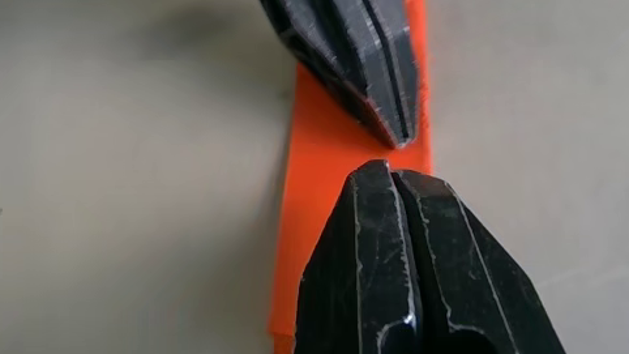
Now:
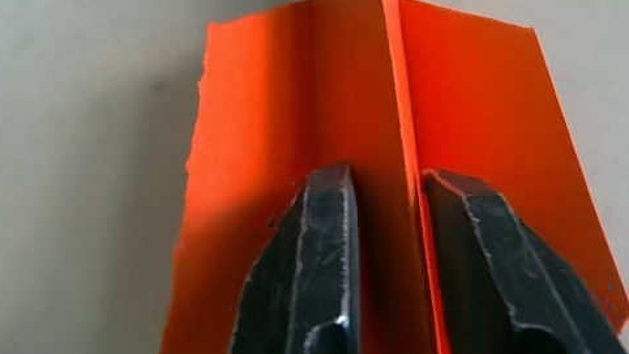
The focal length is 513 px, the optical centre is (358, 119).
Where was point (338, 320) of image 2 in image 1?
on the gripper
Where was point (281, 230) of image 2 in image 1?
on the gripper
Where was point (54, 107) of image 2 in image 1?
[174, 126]
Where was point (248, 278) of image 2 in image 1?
on the gripper
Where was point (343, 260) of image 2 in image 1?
on the gripper
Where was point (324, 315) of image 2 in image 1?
on the gripper
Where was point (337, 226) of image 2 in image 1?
on the gripper
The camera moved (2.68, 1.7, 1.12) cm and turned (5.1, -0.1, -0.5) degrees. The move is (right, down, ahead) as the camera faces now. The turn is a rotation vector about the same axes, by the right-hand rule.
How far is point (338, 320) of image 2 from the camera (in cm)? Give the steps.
In image 1: it moves with the camera, so can't triangulate
Estimated depth: about 5.9 cm
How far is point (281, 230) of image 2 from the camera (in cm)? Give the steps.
In image 1: it moves with the camera, so can't triangulate
Estimated depth: about 7.5 cm
